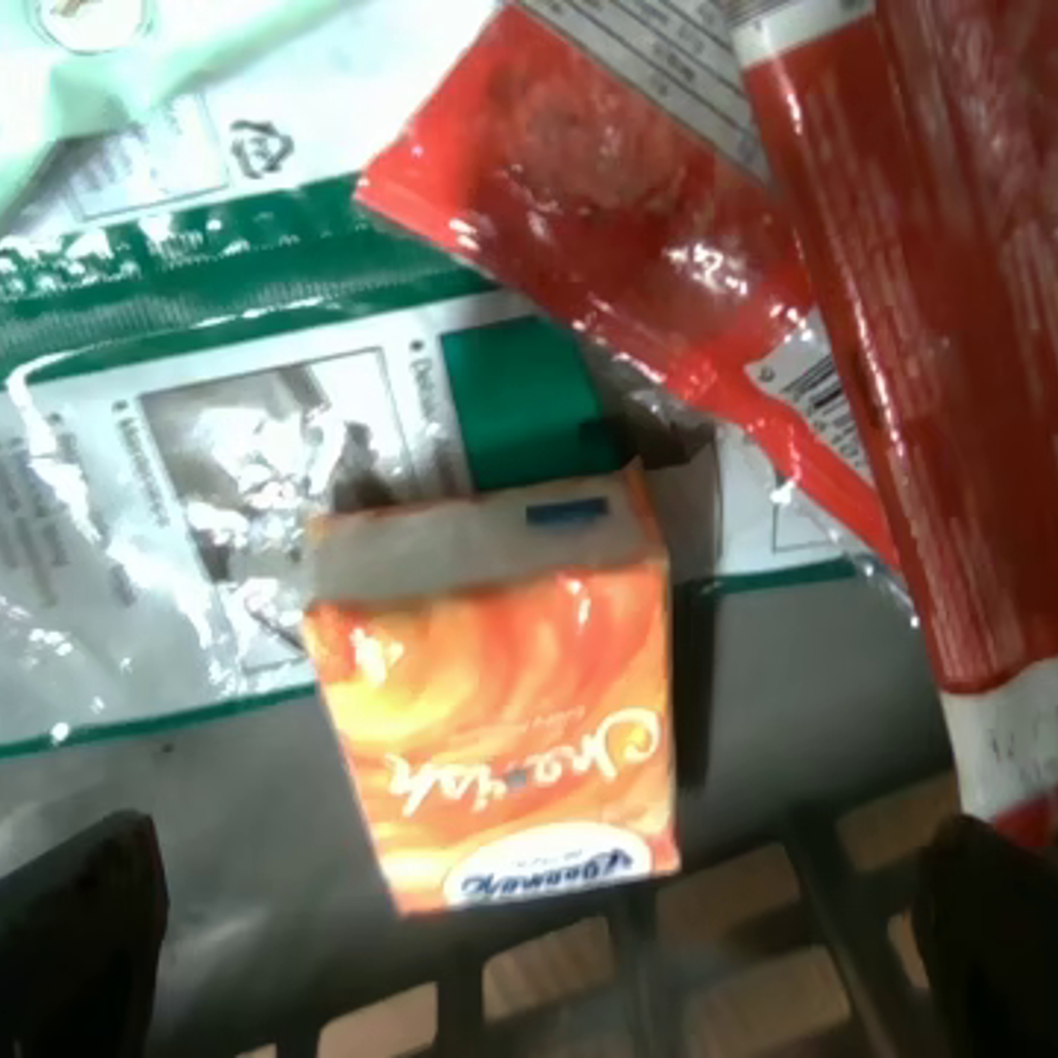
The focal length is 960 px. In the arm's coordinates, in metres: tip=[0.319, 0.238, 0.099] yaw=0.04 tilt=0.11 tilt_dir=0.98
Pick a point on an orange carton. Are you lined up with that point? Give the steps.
Orange carton: at (489, 612)
Where the gripper would land: (509, 671)
Gap right in the picture ≈ -0.003 m
Gap up in the picture ≈ 0.009 m
Picture right, in the arm's axes = (cos(yaw), sin(yaw)) = (cos(0.04), sin(0.04)) = (0.999, 0.040)
Picture up, in the arm's axes = (-sin(yaw), cos(yaw)) = (-0.040, 0.999)
Move = gap right × picture right + gap up × picture up = -0.003 × (0.999, 0.040) + 0.009 × (-0.040, 0.999) = (-0.003, 0.009) m
New position = tip + move = (0.319, 0.238) + (-0.003, 0.009) = (0.316, 0.247) m
Distance to move = √((-0.003)² + 0.009²) = 0.009 m
Lined up (within 0.02 m)? 0.009 < 0.02, so yes
